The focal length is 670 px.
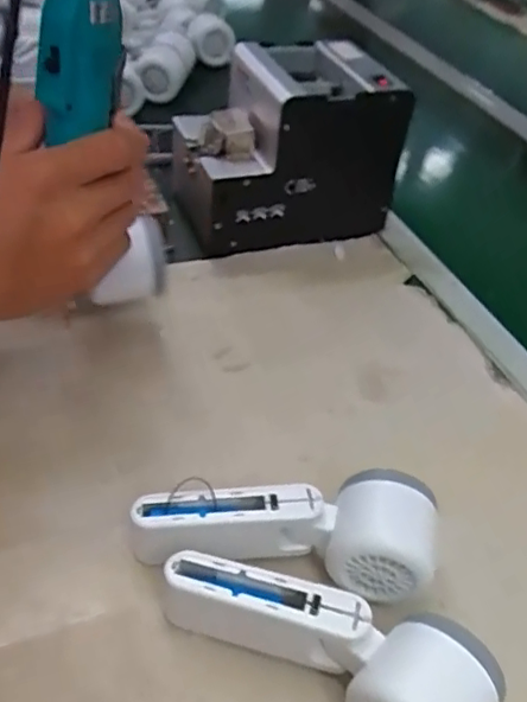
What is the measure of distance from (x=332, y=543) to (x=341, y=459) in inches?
4.01

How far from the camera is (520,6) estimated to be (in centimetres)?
128.0

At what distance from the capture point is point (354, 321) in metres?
0.55

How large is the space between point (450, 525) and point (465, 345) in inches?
6.35

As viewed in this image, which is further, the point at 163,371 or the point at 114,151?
the point at 163,371

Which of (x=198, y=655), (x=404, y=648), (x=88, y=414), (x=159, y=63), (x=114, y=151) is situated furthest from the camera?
(x=159, y=63)

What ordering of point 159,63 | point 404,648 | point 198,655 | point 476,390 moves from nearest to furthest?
point 404,648 < point 198,655 < point 476,390 < point 159,63

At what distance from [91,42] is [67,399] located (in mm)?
226

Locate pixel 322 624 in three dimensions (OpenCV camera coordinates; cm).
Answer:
(2.8, 13.2, 32.1)

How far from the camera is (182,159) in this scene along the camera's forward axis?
61.3cm

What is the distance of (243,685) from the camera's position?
33.6cm

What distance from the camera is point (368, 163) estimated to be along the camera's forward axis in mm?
594

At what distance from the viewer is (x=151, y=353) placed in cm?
50.1

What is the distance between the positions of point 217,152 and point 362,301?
0.18 metres

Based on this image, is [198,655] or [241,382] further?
[241,382]

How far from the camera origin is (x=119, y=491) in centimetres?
41.0

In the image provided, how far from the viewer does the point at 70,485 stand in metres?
0.41

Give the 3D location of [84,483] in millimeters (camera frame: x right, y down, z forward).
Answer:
(-109, 81, 411)

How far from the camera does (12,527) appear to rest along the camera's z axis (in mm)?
385

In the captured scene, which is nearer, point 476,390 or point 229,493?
point 229,493

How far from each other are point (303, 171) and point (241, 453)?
10.27 inches

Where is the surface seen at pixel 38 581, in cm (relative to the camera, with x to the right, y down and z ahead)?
(-12.2, 12.5, 36.4)

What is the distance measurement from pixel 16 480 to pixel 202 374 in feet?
0.48
